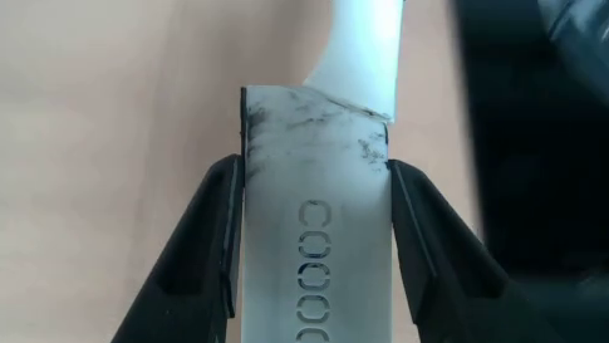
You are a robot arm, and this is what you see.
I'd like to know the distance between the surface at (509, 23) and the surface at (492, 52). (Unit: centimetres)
3.2 centimeters.
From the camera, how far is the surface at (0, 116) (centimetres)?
26.6 centimeters.
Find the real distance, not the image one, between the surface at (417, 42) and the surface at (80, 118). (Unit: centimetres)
24.5 centimeters.
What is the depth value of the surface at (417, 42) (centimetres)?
30.9 centimeters.
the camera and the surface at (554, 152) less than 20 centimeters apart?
No.
